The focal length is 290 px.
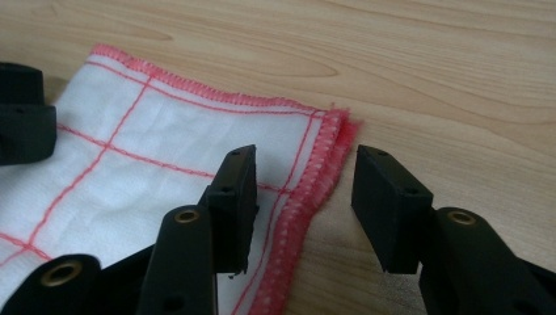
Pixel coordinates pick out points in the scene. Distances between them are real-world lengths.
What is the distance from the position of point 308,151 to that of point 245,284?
0.06 meters

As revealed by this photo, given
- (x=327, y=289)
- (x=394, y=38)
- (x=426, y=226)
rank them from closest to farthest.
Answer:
(x=426, y=226), (x=327, y=289), (x=394, y=38)

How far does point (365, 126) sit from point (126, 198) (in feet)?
0.34

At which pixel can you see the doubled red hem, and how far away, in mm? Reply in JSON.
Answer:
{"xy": [320, 163], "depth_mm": 113}

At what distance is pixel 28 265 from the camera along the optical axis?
90 mm

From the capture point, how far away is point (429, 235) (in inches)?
2.53

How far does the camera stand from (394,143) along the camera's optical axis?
0.392 ft

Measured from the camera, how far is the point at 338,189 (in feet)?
0.37

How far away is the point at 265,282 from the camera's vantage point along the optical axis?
97mm

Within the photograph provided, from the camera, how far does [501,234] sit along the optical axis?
99 millimetres

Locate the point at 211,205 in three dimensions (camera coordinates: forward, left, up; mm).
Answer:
(71, 16, -12)

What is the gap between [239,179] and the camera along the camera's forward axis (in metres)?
0.08

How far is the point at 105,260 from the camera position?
0.286 ft

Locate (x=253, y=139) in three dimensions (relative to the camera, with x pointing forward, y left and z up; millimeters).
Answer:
(108, 9, 7)

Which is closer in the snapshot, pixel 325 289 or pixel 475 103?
pixel 325 289

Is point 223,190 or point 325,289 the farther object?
point 325,289

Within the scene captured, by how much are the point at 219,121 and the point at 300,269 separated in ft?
0.23

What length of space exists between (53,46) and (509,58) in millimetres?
250
